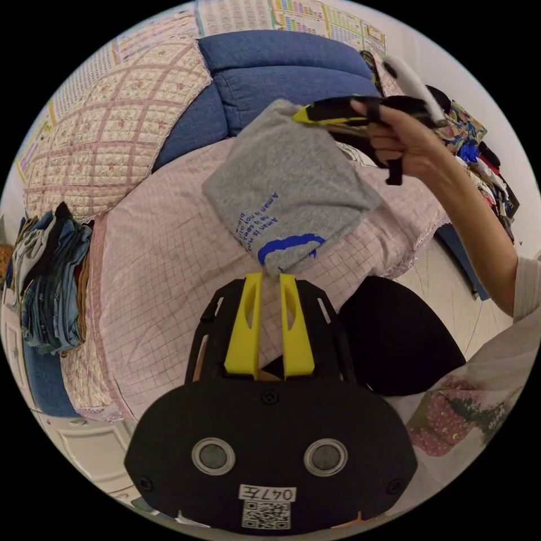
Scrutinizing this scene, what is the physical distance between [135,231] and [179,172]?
398 millimetres

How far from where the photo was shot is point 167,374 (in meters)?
0.328

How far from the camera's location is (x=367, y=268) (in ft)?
1.327

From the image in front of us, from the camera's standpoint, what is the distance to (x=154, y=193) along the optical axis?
62.2 centimetres

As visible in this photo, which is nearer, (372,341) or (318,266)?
(372,341)

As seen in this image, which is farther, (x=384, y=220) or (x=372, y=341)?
(x=384, y=220)

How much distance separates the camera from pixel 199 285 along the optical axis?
0.402 m

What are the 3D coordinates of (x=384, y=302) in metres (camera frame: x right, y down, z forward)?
(0.284, 0.066, 0.345)

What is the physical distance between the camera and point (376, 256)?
42.2cm

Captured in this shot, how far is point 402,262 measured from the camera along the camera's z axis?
494 mm

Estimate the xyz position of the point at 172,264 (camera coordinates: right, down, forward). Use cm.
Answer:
(-32.4, -3.8, 44.5)

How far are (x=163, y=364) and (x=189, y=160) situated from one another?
1023mm

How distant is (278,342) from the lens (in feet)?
1.183

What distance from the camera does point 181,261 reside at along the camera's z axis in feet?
1.468

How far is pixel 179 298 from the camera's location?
1.285 feet

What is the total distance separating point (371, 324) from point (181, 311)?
1.605 ft

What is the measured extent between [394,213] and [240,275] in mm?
605

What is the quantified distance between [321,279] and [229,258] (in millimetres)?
257

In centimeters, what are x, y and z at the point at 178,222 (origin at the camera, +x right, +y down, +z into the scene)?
(-36.2, -20.6, 52.2)

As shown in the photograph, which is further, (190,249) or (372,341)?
(190,249)
